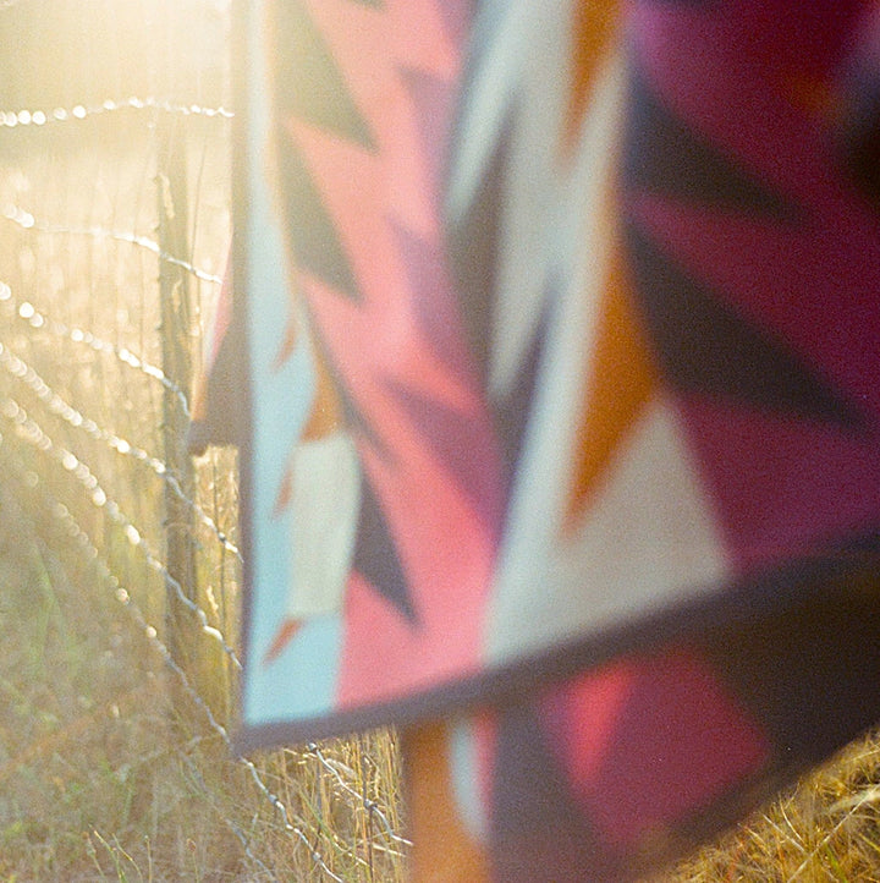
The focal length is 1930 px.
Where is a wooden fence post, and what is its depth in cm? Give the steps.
Position in the image: (181, 377)
Edges: (166, 113), (186, 670)
Size in the image = √((186 - 166)² + (670 - 113)²) = 557 px
Real size ≈ 120.0 cm
Depth = focal length × real size / size in the image = 1930 × 120.0 / 557 = 415.8 cm
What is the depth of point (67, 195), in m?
5.720
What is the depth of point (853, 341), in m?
1.701
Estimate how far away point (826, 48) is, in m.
1.691
